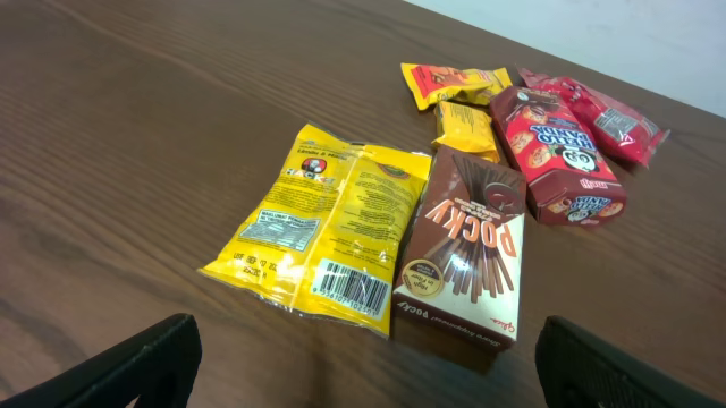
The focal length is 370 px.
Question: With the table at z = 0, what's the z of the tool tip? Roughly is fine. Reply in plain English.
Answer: The drop is 5 in.

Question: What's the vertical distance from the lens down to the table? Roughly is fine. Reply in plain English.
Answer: It's 8 in up.

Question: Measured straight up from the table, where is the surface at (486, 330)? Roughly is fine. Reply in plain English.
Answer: Its height is 1 in.

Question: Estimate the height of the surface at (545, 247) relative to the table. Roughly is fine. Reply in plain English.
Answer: Its height is 0 in.

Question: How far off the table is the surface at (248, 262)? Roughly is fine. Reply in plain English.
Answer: It's 1 in up.

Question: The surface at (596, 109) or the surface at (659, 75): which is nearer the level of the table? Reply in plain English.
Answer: The surface at (659, 75) is lower.

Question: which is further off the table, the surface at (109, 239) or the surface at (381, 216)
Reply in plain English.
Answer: It's the surface at (381, 216).

